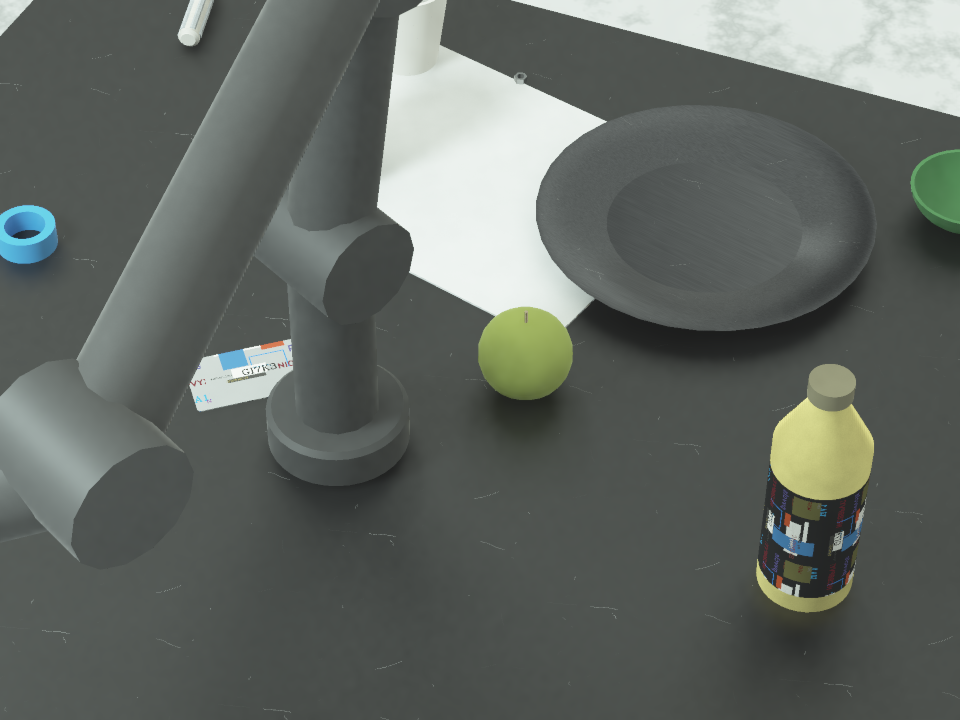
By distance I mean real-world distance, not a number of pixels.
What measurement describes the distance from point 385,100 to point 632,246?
40.8 cm

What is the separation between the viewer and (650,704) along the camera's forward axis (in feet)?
5.411

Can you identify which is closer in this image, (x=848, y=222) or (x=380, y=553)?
(x=380, y=553)

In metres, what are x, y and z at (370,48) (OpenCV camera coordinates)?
(-0.068, -0.193, 1.558)

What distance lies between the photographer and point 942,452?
1811 millimetres

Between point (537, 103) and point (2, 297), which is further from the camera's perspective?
point (537, 103)

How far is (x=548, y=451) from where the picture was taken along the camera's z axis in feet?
5.939

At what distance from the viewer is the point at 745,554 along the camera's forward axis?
1.741 meters

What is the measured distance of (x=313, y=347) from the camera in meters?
1.716

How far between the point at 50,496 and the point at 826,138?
0.952 m

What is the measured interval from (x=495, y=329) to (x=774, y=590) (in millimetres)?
283

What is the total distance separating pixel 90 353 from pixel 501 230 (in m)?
0.679

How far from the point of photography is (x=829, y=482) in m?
1.613

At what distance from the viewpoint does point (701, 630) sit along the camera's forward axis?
1694mm

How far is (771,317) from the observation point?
188.3 centimetres

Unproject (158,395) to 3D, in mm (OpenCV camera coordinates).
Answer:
(-171, 19, 1338)

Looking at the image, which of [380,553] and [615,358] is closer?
[380,553]
